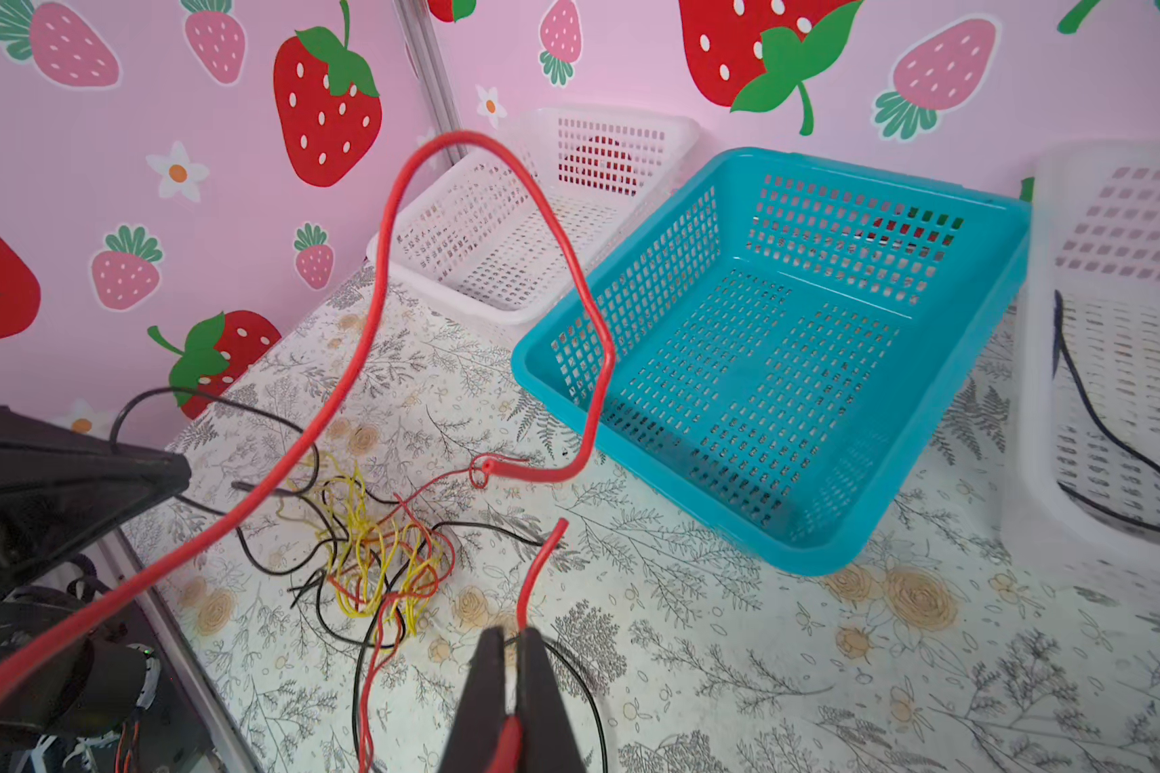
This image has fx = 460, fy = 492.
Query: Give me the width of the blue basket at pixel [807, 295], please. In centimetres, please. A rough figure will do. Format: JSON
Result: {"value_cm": 26}
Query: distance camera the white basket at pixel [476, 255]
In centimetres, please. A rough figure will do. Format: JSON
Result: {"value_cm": 64}
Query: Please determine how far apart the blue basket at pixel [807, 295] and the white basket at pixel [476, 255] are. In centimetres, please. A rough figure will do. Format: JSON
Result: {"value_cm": 40}
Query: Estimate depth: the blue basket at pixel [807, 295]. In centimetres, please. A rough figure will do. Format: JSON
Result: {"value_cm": 47}
